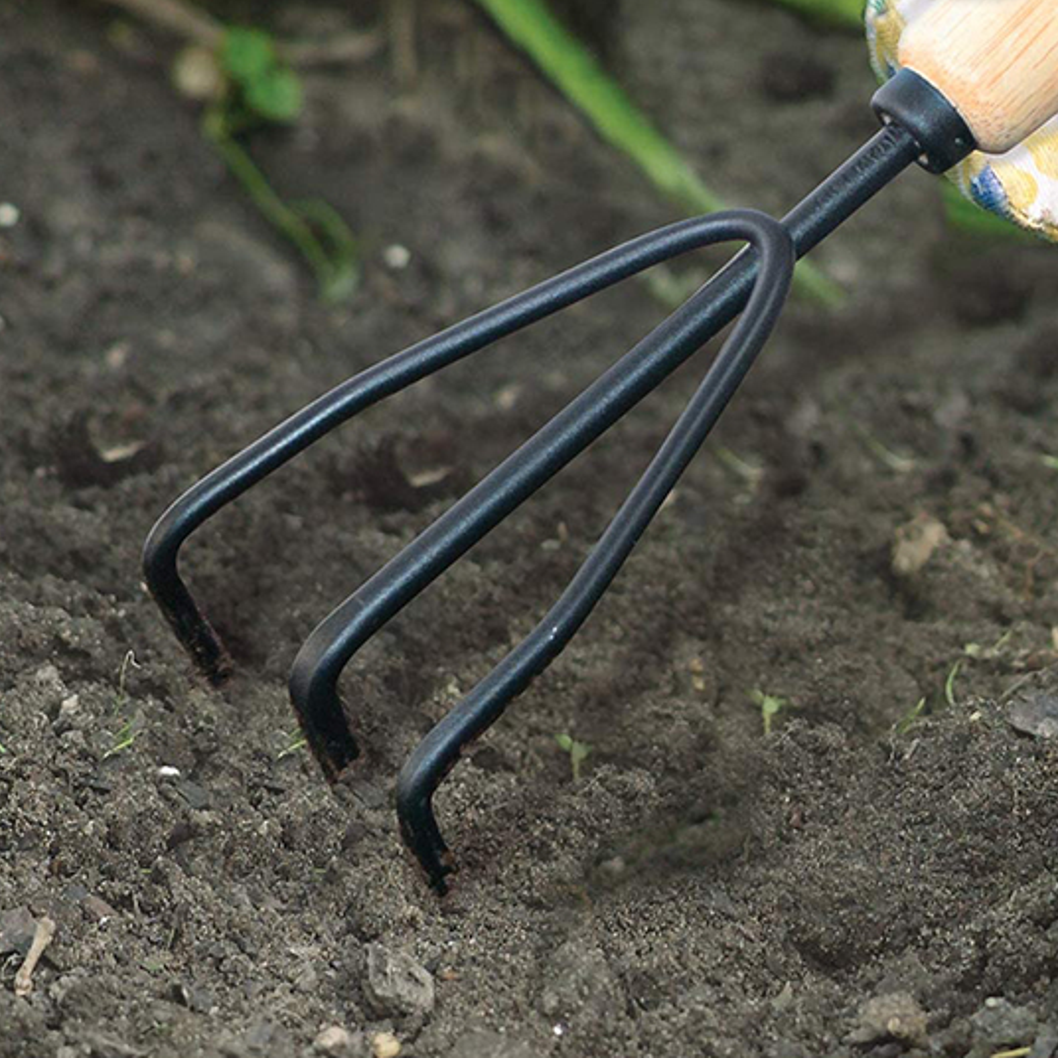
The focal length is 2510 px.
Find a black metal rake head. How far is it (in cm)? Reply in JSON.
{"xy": [541, 453], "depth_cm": 51.0}
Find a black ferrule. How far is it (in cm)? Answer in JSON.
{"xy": [924, 119], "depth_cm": 50.2}
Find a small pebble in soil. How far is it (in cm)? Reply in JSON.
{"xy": [1053, 715], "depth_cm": 54.6}
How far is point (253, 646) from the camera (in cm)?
59.0
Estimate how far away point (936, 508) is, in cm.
64.7
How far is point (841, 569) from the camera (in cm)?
62.6
